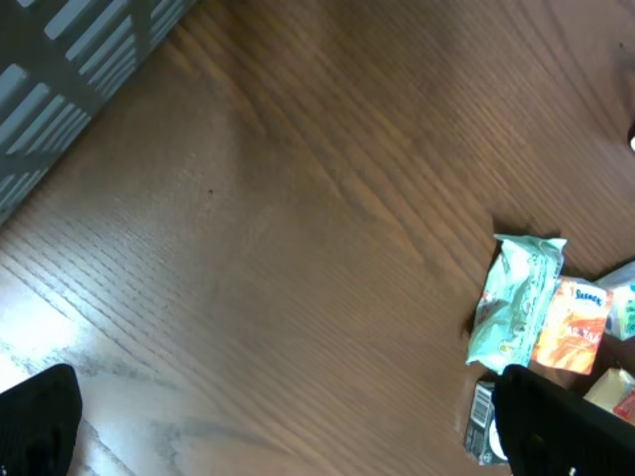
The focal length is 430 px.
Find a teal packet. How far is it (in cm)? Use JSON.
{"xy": [520, 286], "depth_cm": 33.1}
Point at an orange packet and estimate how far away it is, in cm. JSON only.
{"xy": [581, 303], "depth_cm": 34.8}
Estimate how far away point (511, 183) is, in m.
0.352
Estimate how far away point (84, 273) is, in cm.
28.4
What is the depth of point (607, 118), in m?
0.366
